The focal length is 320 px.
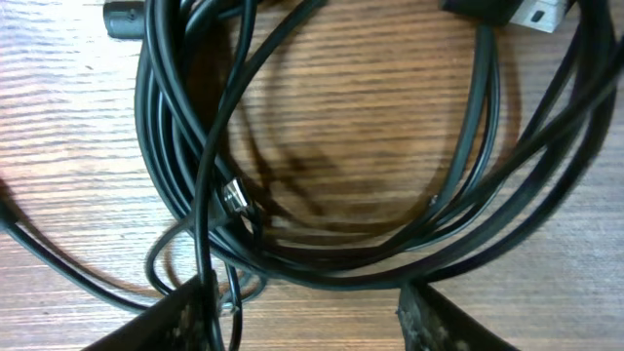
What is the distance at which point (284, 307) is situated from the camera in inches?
5.56

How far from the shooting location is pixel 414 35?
0.309ft

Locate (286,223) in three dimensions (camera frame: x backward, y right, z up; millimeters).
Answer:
(-123, -10, -18)

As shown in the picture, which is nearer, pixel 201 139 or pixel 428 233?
pixel 201 139

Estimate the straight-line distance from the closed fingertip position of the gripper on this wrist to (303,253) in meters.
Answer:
0.027

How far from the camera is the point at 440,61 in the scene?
97 millimetres

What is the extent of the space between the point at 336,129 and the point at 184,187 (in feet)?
0.174

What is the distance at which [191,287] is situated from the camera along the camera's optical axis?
0.079 metres

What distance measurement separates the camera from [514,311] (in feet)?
0.449

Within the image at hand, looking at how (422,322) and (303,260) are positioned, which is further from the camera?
(303,260)

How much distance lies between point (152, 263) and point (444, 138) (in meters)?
0.125

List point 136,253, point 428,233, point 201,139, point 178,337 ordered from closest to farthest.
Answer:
point 178,337, point 201,139, point 428,233, point 136,253

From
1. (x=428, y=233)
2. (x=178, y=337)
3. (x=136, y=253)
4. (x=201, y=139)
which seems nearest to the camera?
(x=178, y=337)

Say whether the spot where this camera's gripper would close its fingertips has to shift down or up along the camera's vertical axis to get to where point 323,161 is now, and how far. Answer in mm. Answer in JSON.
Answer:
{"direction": "up", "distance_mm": 39}

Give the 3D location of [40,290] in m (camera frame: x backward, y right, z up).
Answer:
(-0.143, -0.125, -0.052)

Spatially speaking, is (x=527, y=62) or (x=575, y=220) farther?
(x=575, y=220)

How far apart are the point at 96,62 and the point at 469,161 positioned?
0.128m

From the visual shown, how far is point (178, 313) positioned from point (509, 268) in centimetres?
12.4

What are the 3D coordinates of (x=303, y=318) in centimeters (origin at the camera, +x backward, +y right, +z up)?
(-14.3, -0.4, -6.5)

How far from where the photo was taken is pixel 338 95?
0.102 m

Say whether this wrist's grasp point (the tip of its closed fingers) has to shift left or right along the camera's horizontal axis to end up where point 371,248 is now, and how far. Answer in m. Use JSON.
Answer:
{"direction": "right", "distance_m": 0.023}

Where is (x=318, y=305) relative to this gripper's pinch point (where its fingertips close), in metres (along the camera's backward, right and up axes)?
(-0.045, 0.003, -0.024)

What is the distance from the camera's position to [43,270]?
0.139m

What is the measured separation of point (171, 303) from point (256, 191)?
54 millimetres

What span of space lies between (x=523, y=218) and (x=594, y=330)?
74 mm

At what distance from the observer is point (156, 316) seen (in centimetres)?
6.4

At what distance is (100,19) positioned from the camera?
9.6 cm
